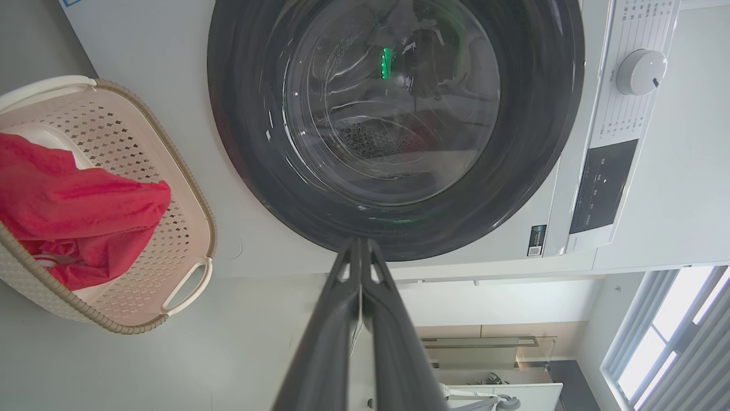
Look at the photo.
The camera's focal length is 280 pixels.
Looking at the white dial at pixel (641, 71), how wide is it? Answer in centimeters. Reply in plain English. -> Measured across, the white dial at pixel (641, 71) comes to 5.4 cm.
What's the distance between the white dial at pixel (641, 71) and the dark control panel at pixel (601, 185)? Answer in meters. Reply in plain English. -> Straight-line distance, the white dial at pixel (641, 71) to the dark control panel at pixel (601, 185): 0.152 m.
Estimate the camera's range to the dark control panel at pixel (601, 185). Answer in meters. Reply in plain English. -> From the viewpoint of this photo, the dark control panel at pixel (601, 185) is 0.388 m away.
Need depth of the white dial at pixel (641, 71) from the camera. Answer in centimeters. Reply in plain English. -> The white dial at pixel (641, 71) sits 30.8 cm from the camera.
